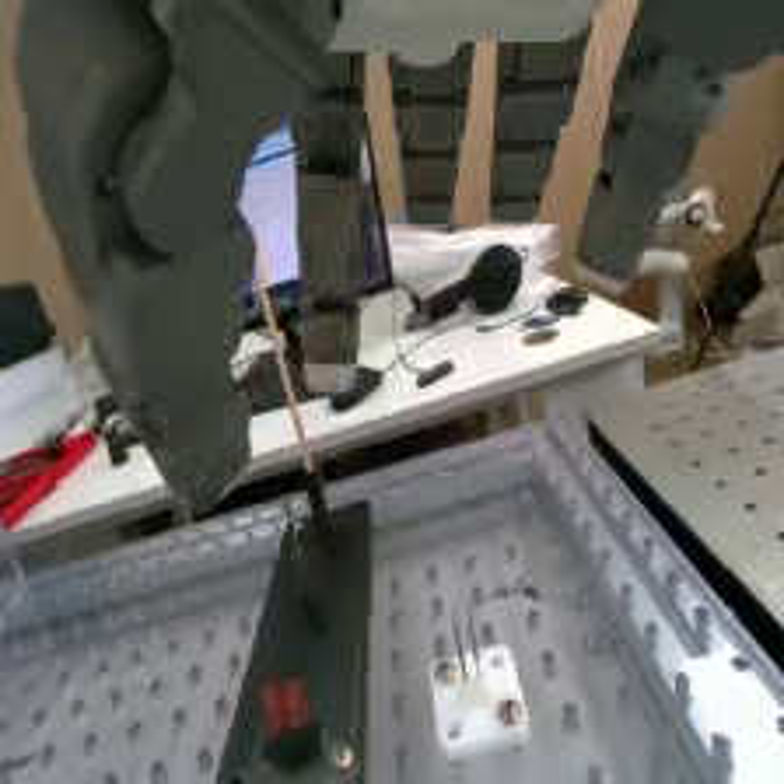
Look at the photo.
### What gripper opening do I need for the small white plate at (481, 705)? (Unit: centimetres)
It's about 3.9 cm across.

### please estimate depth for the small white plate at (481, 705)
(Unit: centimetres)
Estimated at 21.4 cm.

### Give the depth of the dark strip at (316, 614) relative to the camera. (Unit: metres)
I'd estimate 0.287 m.

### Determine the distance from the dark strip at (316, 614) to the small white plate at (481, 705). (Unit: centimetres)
About 11.3 cm apart.

